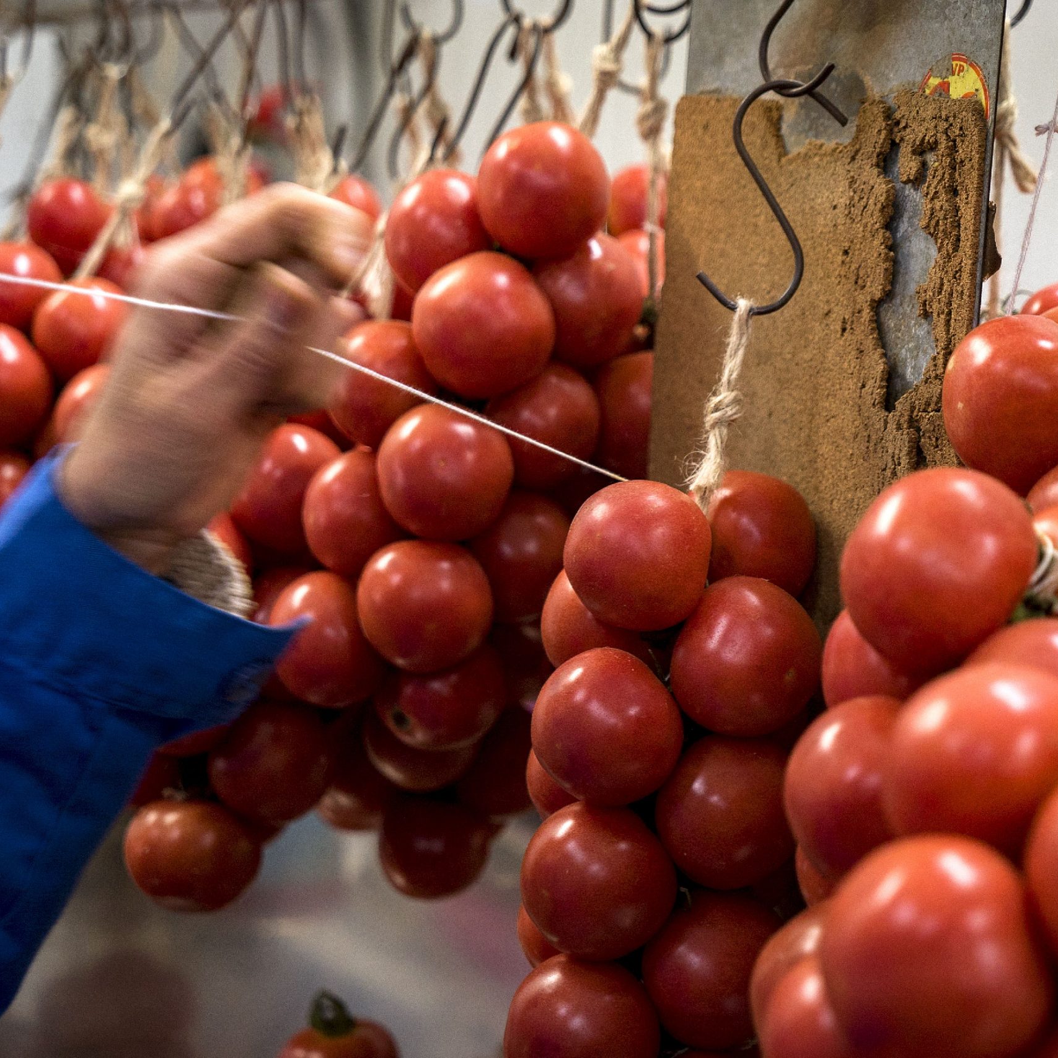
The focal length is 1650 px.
1. How long is the metal s-hook seen at (769, 194) in actual size (m)?
0.062 meters.
2. the depth at the metal s-hook seen at (769, 194) (m)?
0.440 meters.
